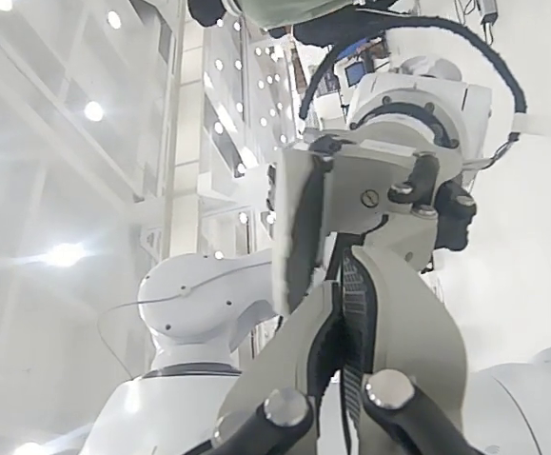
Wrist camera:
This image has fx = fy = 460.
The point at (x=175, y=81) sits 659 centimeters from the camera.
Of the point at (x=379, y=423) and the point at (x=186, y=376), the one in front from the camera's view is the point at (x=379, y=423).
The estimated distance from the point at (x=428, y=191) to the point at (x=175, y=81) is 682 centimeters.
